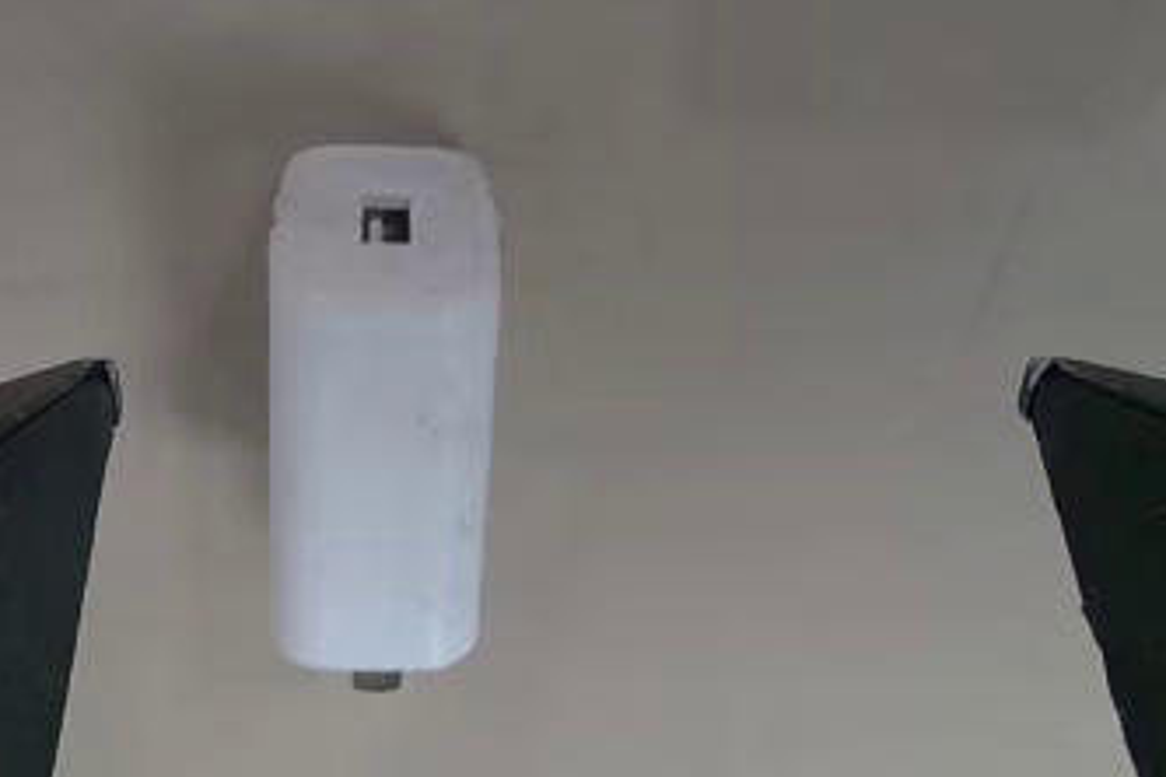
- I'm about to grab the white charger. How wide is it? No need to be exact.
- 2 centimetres
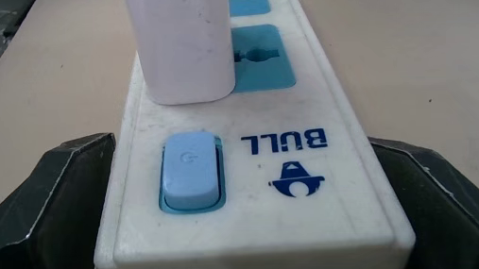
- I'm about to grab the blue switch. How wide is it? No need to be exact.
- 1 centimetre
